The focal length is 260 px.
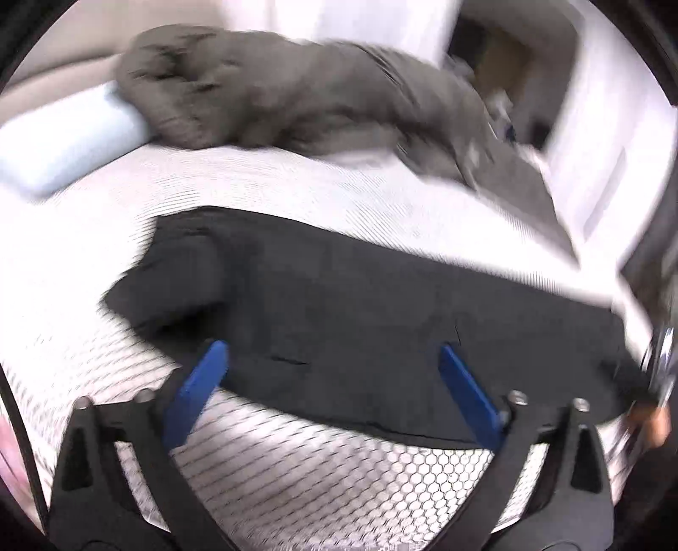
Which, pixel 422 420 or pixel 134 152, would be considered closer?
pixel 422 420

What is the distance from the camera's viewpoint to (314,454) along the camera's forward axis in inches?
6.00

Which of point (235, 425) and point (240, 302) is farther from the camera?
point (240, 302)

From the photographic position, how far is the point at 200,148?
0.506 m

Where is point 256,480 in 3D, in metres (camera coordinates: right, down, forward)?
(-0.051, 0.141, 0.128)

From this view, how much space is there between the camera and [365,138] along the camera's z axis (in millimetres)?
622

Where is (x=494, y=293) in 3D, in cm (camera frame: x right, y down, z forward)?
(23.0, 3.2, 31.9)

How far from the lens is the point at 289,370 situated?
0.193 meters

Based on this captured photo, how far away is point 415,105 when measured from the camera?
2.066 ft

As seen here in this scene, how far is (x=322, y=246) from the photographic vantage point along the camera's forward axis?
0.982ft

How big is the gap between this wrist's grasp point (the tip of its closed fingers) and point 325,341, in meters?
0.094

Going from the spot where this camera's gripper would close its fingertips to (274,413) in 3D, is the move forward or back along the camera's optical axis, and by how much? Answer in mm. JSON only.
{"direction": "forward", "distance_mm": 38}

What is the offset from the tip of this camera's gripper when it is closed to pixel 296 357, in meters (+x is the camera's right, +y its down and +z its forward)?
(-0.029, 0.035, 0.072)

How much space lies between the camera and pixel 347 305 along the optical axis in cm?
25.2

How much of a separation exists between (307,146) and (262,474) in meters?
0.603

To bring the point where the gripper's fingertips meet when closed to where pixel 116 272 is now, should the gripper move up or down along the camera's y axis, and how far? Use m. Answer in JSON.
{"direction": "up", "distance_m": 0.033}

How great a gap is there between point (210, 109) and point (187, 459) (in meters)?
0.618

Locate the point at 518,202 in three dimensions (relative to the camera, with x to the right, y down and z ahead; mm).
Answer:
(623, -227, 690)

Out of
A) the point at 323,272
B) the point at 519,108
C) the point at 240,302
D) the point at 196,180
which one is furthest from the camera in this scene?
the point at 519,108

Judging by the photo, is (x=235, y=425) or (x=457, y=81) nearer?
(x=235, y=425)

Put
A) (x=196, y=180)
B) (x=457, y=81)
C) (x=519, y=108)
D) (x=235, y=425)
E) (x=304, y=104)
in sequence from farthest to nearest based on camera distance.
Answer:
(x=519, y=108), (x=457, y=81), (x=304, y=104), (x=196, y=180), (x=235, y=425)

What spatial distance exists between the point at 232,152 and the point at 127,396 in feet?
1.744

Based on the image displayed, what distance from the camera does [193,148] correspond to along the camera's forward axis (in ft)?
1.631

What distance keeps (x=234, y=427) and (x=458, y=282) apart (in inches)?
12.15

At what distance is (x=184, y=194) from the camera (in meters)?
0.355

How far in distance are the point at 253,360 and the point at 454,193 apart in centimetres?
66.9

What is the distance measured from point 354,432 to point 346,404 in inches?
0.93
